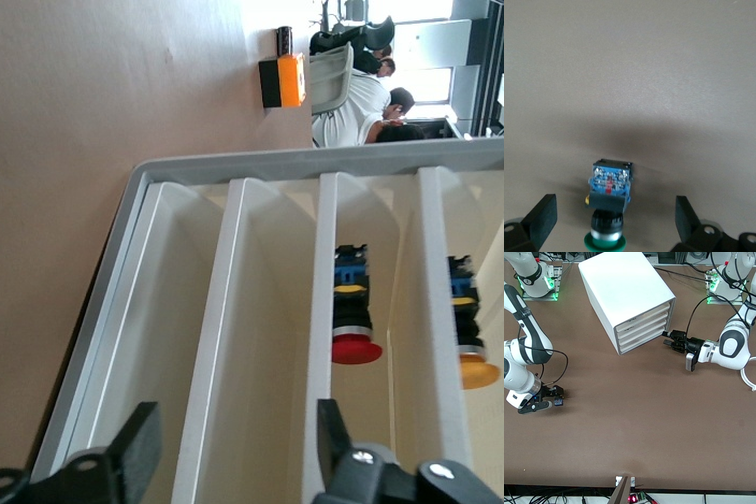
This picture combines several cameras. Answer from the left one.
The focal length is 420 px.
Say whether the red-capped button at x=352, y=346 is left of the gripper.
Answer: nope
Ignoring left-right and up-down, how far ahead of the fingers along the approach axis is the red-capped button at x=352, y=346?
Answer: 10 cm
